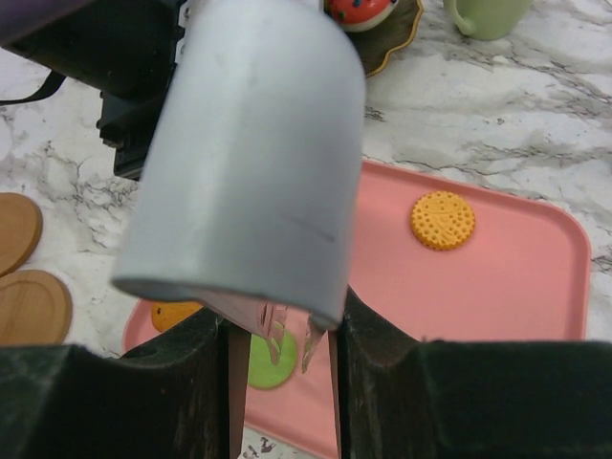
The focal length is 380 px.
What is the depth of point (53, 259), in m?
0.33
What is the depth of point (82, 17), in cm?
15.8
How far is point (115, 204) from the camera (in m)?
0.34
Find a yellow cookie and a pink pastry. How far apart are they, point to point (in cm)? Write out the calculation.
Yellow cookie: at (443, 219), depth ≈ 28.9 cm
Pink pastry: at (356, 14), depth ≈ 36.4 cm
Difference across the image ≈ 21.1 cm
Depth difference = 36.4 - 28.9 = 7.5 cm
Distance = √(difference across the image² + depth difference²) = √(21.1² + 7.5²) = 22.4 cm
